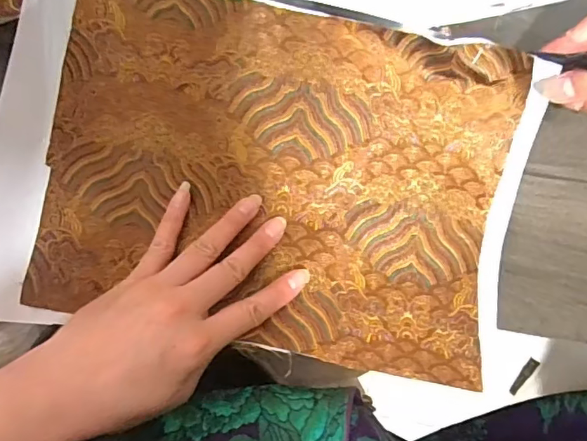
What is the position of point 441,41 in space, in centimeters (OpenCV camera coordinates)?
(9.3, -11.3, 32.2)

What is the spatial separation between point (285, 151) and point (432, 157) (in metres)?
0.102

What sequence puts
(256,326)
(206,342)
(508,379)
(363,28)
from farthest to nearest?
(508,379), (363,28), (256,326), (206,342)

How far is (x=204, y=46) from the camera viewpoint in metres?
0.328

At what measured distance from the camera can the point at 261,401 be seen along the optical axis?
0.918 ft

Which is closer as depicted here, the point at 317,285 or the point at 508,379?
the point at 317,285

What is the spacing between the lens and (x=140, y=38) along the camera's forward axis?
0.322 m

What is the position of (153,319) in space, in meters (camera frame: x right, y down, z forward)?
(-0.077, 0.054, 0.261)

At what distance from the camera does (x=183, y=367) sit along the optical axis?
0.858 feet

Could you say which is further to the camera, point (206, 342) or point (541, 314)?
point (541, 314)

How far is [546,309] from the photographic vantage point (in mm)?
366

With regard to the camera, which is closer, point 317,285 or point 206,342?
point 206,342

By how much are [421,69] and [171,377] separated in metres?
0.253

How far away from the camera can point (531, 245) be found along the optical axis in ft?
1.193

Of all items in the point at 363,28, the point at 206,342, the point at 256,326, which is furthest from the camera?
the point at 363,28

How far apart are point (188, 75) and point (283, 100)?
6.6cm

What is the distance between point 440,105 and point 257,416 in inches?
9.25

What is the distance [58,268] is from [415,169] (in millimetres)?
242

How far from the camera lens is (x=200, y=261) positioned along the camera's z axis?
0.966 ft

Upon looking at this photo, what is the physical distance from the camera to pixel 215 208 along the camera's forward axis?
0.325 metres

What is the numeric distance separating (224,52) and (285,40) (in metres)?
0.042

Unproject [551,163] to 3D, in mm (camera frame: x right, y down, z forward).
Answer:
(186, -41, 368)

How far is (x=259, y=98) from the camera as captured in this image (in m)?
0.335
